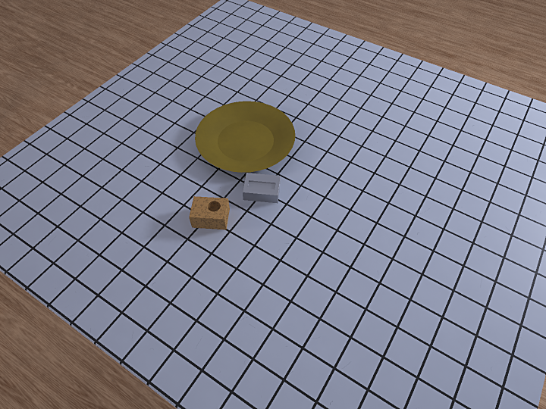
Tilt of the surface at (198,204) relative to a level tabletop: 0°
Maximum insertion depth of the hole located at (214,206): 1.6 cm
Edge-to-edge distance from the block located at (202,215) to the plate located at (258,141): 7.0 cm
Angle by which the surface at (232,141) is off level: 0°
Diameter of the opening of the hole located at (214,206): 2.2 cm
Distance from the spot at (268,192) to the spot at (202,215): 12.4 cm
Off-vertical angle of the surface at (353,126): 90°
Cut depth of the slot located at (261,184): 0.3 cm
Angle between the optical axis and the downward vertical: 36°
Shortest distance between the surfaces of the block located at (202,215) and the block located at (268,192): 3.1 cm
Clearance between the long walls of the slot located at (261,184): 1.6 cm
